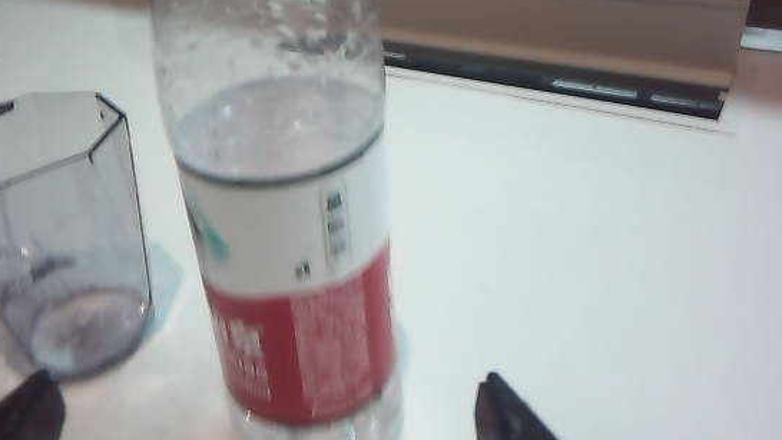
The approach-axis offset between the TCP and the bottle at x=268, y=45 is 8 cm.
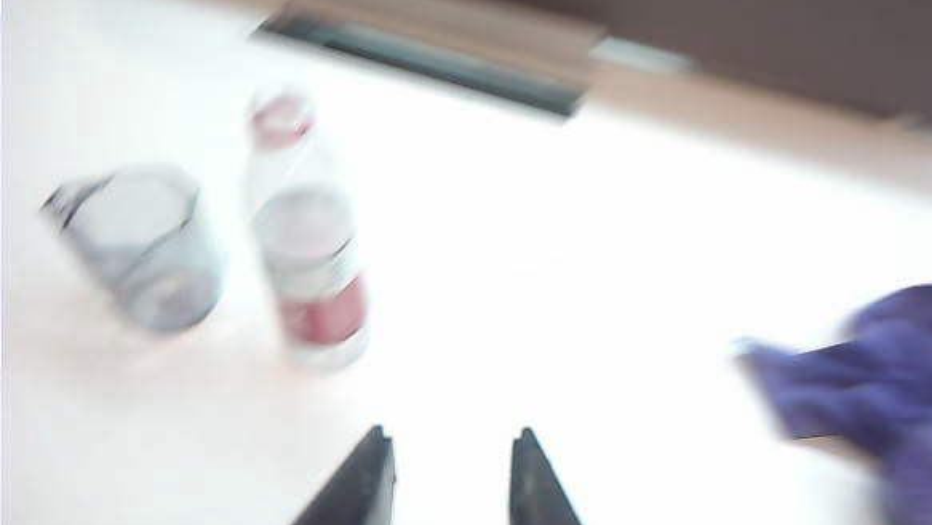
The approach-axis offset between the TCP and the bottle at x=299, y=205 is 27 cm.
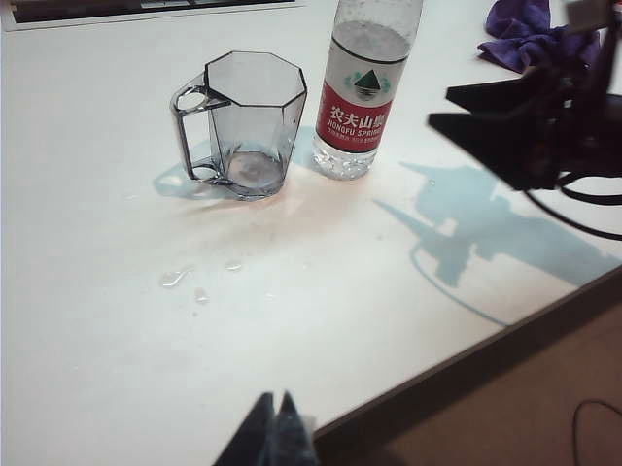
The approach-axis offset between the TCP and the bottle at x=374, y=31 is 32 cm.
